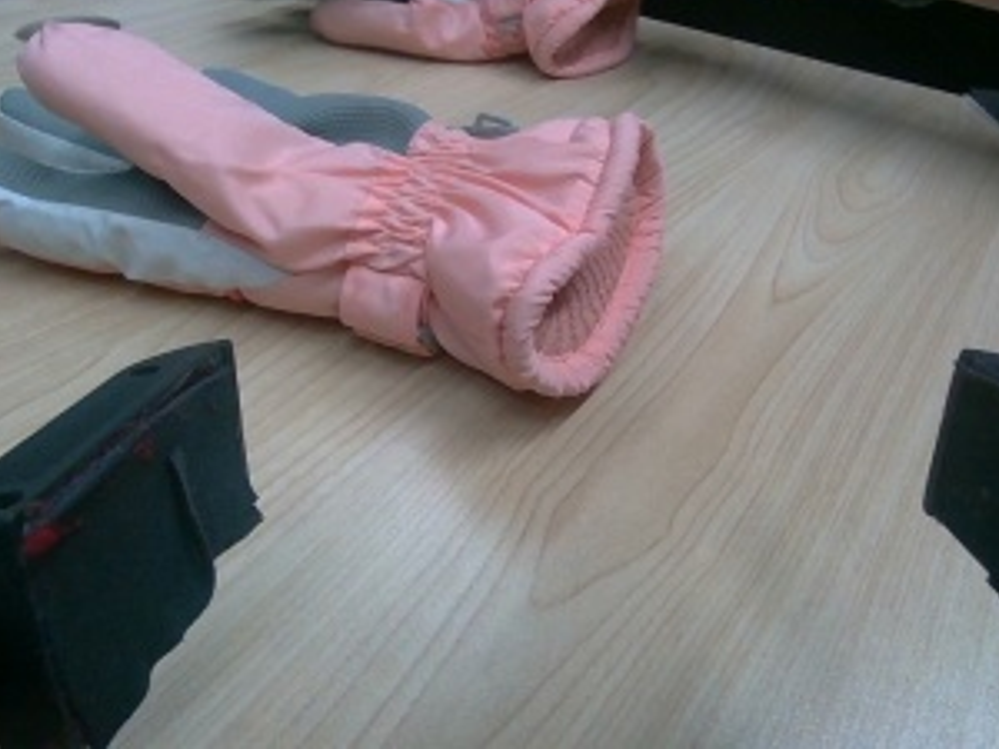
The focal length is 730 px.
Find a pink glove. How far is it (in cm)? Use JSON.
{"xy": [557, 4], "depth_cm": 33.9}
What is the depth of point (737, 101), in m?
0.348
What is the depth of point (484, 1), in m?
0.350
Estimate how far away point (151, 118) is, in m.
0.181
